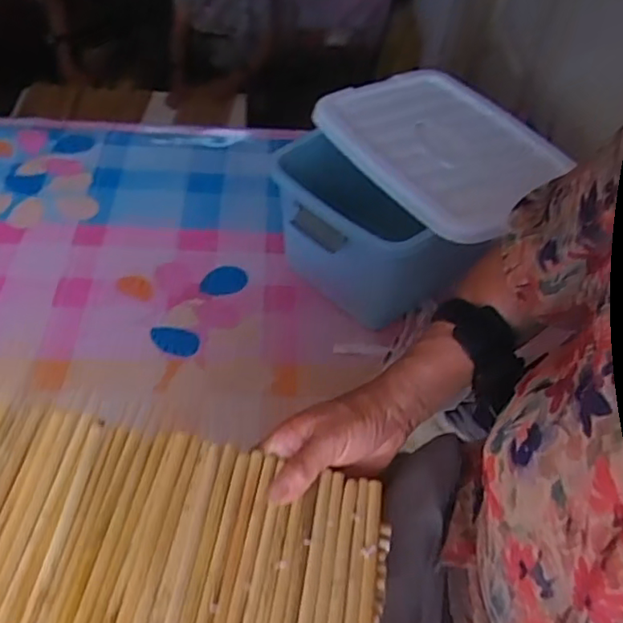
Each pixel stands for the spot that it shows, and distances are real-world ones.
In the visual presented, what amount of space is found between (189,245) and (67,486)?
2.421 ft

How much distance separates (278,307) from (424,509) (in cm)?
64.0

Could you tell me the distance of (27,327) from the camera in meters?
0.996

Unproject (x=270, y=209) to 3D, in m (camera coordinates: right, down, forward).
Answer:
(-0.081, -0.201, 1.197)

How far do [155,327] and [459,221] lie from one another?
0.503 m

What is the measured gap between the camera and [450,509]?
17.10 inches

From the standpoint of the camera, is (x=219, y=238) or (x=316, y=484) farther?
(x=219, y=238)

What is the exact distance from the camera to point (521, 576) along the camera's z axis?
0.318 meters

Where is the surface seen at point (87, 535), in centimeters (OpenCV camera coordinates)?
(-14.5, 14.5, 39.5)

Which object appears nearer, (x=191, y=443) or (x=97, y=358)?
(x=191, y=443)

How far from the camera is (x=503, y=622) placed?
12.96 inches

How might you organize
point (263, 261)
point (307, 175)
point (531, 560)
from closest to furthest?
point (531, 560) → point (307, 175) → point (263, 261)

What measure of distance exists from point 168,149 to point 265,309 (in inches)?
17.76

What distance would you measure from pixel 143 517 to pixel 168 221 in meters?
0.850

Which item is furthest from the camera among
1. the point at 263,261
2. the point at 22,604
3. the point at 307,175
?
the point at 263,261

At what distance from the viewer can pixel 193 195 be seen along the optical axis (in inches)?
47.54

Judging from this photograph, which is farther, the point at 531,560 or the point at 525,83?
the point at 525,83

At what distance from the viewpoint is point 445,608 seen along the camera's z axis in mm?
408

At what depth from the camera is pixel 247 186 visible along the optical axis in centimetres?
123.5

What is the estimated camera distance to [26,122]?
1.227 meters

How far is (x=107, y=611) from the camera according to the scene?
0.364 m

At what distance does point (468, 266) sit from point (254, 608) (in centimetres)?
75.6

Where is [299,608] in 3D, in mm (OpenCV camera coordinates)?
(-7, 174, 356)
